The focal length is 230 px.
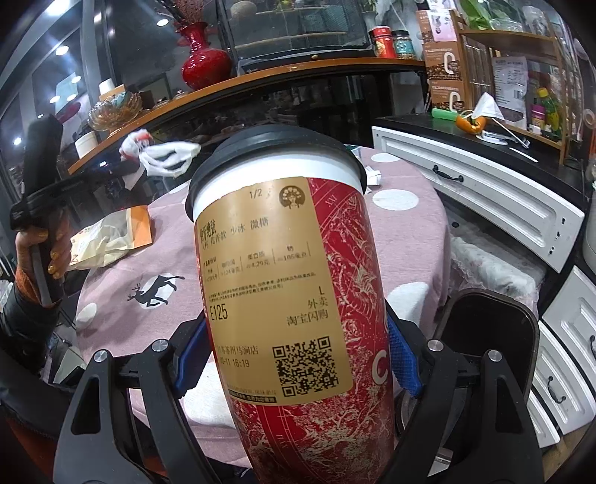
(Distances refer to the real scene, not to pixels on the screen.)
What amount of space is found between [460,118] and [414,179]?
33.5 cm

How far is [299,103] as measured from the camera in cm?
192.8

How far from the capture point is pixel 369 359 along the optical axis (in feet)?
0.235

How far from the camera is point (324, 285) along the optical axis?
7.3 centimetres

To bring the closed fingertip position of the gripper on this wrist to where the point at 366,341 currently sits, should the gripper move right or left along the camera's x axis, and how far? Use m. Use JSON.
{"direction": "right", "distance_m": 0.023}

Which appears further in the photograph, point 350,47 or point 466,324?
point 350,47

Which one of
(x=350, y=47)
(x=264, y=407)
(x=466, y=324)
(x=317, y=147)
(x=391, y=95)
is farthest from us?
(x=391, y=95)

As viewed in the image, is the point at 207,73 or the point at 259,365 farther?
the point at 207,73

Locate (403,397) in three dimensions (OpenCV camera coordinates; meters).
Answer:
(0.140, 0.211, 0.230)

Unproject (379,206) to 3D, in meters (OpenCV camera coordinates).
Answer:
(0.115, -0.049, 0.315)

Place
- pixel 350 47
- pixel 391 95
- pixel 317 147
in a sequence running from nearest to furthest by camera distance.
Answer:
pixel 317 147
pixel 350 47
pixel 391 95

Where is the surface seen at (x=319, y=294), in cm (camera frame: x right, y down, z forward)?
(0.6, 1.7, 7.2)

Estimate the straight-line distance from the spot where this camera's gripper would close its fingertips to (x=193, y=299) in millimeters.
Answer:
173

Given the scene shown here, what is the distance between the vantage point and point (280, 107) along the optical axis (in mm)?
2007

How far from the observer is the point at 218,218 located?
0.271 ft

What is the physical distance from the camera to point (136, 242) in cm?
37.3

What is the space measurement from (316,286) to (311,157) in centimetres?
4.9

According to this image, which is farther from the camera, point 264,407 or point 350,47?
point 350,47

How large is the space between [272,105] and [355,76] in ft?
3.529

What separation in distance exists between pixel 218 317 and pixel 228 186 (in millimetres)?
49

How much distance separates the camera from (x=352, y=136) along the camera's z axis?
1.444 m

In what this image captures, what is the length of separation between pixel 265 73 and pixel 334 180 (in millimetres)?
735

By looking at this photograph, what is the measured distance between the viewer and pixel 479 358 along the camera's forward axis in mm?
358

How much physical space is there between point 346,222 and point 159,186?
1302mm

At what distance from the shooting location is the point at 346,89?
4.242 feet

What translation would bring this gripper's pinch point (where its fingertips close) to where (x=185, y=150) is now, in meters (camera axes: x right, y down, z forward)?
(-0.104, -0.118, 0.048)

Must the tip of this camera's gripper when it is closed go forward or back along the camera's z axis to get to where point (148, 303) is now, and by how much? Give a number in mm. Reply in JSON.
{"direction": "forward", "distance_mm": 123}
